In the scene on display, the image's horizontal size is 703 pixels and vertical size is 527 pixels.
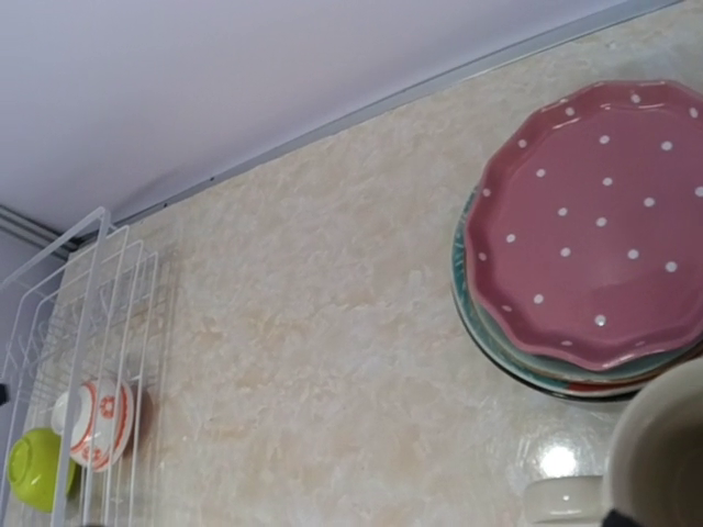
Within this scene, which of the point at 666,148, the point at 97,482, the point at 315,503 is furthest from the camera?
the point at 97,482

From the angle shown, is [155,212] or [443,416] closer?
[443,416]

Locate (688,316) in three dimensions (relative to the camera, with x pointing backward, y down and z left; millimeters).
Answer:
(-276, 29, -187)

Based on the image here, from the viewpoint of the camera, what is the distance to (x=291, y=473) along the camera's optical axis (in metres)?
0.461

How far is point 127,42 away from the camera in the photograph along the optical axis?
0.550 m

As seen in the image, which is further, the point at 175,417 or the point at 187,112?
the point at 187,112

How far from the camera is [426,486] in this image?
1.264 feet

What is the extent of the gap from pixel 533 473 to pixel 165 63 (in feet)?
1.754

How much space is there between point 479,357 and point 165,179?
0.558 m

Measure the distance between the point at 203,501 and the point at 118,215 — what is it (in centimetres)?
54.3

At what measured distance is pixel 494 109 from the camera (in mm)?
489

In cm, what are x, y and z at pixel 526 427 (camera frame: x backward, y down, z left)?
(-36.0, 11.1, -12.2)

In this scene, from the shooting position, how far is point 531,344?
32.2cm

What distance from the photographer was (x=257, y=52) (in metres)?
0.563

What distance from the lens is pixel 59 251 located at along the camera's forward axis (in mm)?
959

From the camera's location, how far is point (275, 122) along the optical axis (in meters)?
0.663

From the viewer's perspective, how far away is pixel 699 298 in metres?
0.276

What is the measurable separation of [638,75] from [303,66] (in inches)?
13.16

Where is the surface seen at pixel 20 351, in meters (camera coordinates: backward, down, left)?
(-0.875, 0.151, 0.559)

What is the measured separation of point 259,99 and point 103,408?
1.277 feet

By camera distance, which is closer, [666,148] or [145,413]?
[666,148]

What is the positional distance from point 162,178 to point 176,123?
134mm

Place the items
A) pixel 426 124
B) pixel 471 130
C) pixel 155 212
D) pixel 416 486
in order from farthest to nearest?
1. pixel 155 212
2. pixel 426 124
3. pixel 471 130
4. pixel 416 486
